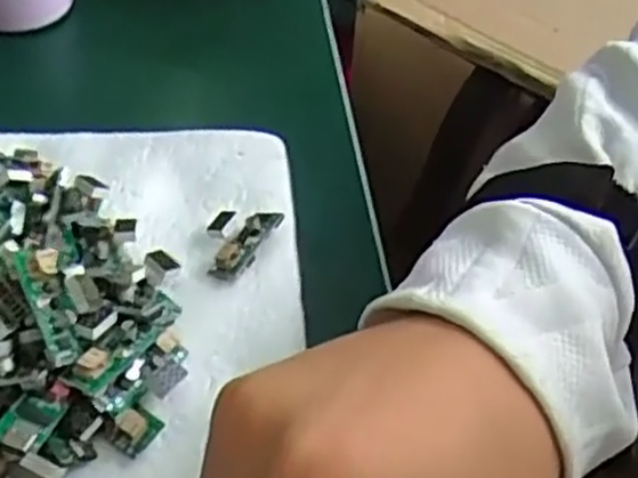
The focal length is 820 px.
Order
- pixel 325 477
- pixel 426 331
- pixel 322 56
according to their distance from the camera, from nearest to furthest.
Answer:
pixel 325 477, pixel 426 331, pixel 322 56

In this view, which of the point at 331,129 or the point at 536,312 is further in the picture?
the point at 331,129

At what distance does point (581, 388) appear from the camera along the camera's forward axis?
0.708ft

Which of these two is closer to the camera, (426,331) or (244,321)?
(426,331)

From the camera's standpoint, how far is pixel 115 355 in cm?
27.4

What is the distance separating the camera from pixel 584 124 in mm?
275

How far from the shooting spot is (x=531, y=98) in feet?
1.43

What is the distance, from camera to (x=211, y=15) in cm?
47.5

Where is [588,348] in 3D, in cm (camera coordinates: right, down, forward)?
(7.1, 2.9, 21.8)

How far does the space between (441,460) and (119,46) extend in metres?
0.35

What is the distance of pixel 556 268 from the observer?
232 mm

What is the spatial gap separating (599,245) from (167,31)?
310 mm

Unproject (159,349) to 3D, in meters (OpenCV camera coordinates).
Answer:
(-0.054, 0.037, 0.284)

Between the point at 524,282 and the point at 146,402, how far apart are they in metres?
0.13

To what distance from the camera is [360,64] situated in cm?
51.7

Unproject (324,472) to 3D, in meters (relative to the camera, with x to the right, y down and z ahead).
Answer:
(0.001, 0.048, 0.174)

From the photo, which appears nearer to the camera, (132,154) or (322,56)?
(132,154)

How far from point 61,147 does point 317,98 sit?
0.467ft

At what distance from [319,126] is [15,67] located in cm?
16.8

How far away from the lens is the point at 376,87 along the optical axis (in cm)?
52.3

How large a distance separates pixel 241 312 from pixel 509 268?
0.382ft

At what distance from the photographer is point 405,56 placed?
49.0cm

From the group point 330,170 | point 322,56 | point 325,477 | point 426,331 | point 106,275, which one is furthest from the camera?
point 322,56
